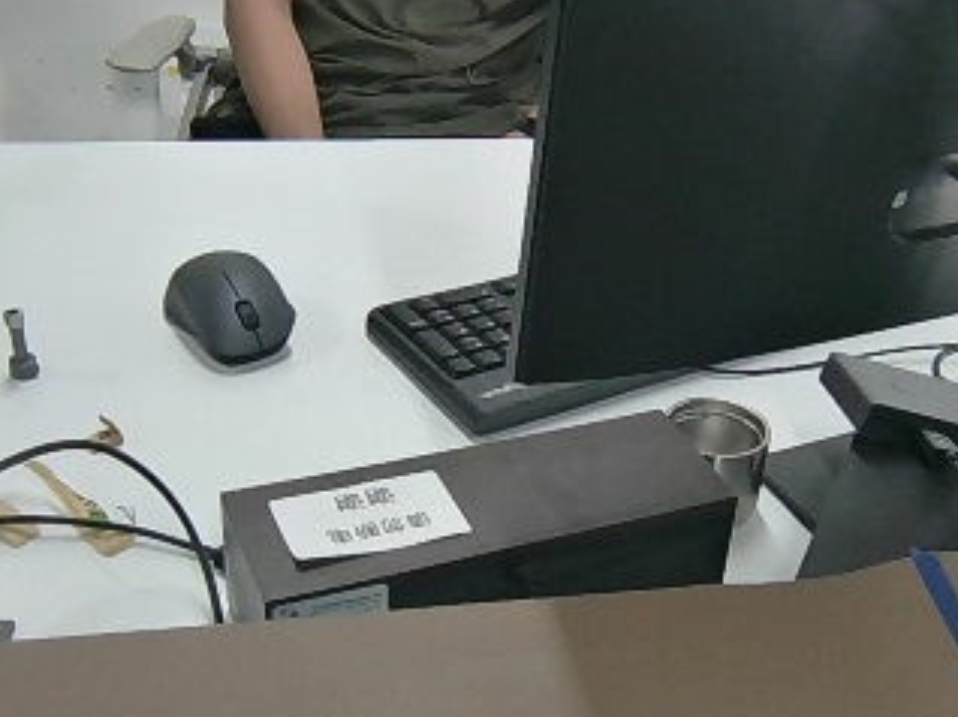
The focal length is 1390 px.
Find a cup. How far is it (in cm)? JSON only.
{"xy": [730, 435], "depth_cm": 75.0}
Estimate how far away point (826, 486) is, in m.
0.767
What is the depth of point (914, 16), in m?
0.554
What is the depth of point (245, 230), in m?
0.984
